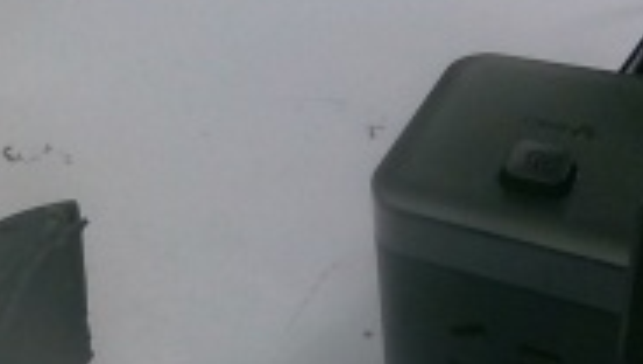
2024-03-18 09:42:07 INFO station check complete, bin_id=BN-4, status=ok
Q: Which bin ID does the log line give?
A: BN-4
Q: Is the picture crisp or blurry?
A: Blurry and rather dim
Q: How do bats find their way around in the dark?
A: Most bats use echolocation, making high-pitched calls and listening for the echoes.
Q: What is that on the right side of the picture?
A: A dark grey boxy device with a raised button on top
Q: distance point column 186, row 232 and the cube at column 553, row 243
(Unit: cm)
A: 12.5
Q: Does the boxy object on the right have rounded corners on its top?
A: Yes, its top has rounded corners.
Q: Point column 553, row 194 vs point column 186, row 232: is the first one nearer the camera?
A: Yes
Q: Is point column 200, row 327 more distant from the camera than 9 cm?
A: Yes
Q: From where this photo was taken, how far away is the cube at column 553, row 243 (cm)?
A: 13.1
